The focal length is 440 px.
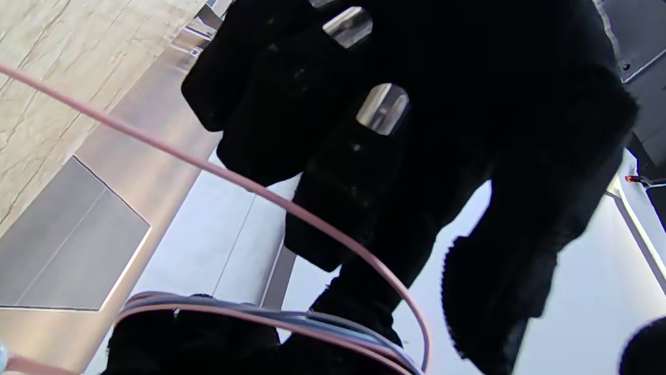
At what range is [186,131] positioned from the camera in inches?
25.31

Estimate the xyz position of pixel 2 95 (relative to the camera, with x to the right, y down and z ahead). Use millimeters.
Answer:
(-236, -66, 288)

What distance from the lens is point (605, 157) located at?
11.0 centimetres

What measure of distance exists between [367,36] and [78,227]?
0.477 metres

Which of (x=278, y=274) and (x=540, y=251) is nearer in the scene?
(x=540, y=251)

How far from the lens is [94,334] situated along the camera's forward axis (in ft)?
1.409

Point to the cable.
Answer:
(280, 321)

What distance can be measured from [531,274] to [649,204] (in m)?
1.488

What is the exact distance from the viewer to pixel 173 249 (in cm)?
52.8

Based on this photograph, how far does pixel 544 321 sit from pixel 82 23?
827 mm

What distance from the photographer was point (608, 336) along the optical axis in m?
0.875

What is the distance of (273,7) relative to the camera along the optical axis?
11.4 centimetres

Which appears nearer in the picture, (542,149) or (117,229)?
(542,149)

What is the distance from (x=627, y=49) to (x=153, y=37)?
12.538ft

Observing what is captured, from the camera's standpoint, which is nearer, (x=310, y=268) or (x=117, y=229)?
(x=117, y=229)

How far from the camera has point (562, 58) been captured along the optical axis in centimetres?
11.5

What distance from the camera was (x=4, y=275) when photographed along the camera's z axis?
409 mm

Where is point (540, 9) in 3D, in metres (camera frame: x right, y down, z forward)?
(0.051, -0.044, 0.116)
